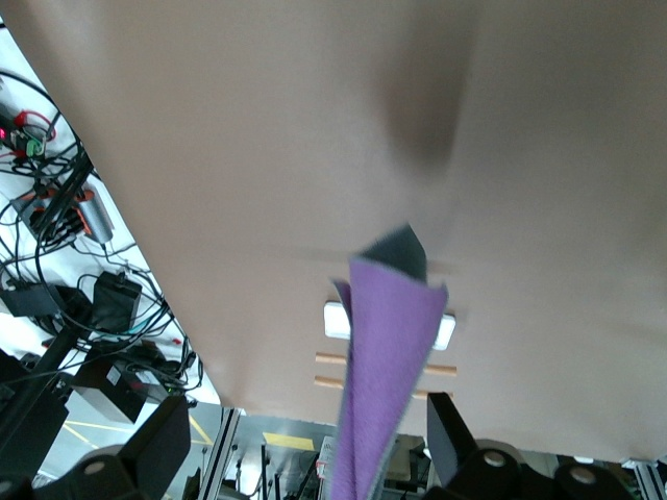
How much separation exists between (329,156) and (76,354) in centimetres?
84.5

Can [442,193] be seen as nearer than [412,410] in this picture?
Yes

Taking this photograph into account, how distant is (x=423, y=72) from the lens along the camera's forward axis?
0.42m

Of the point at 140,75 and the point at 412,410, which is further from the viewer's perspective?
the point at 412,410

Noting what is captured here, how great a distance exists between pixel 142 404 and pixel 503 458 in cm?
122.7

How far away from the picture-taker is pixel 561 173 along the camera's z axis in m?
0.47

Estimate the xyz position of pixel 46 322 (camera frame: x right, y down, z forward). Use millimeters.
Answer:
(-649, 159, 894)

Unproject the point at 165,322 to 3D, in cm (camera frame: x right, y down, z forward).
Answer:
(-37.2, 15.4, 87.3)

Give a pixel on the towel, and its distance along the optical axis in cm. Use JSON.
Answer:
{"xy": [388, 365], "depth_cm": 25.7}

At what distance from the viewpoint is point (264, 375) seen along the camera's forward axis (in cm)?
97.1

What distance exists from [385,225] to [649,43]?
339 millimetres

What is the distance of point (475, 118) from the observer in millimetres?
445

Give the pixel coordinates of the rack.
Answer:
(334, 359)

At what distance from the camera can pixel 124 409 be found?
3.448 ft

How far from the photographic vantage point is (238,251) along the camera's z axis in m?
0.67

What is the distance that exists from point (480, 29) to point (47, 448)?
4.026ft

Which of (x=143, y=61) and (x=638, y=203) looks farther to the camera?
(x=638, y=203)

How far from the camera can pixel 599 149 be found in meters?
0.45

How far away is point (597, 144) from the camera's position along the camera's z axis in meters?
0.44
